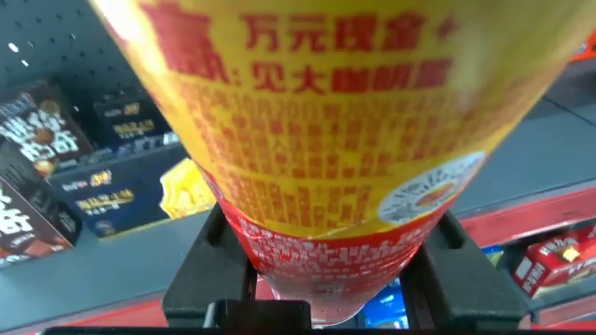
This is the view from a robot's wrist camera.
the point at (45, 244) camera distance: 35.4 centimeters
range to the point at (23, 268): 35.5 centimeters
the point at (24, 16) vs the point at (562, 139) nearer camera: the point at (24, 16)
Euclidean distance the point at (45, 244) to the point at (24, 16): 28.1 centimeters
